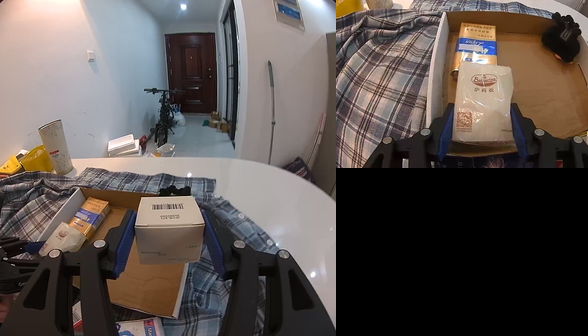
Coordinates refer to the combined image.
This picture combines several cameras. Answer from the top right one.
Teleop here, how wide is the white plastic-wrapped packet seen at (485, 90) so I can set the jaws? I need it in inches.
Roughly 2 inches.
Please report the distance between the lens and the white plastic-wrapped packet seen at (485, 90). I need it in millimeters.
Roughly 115 millimeters.
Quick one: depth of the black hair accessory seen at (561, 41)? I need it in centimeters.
Roughly 18 centimeters.
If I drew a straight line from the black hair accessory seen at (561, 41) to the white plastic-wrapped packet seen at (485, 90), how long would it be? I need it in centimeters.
Roughly 16 centimeters.
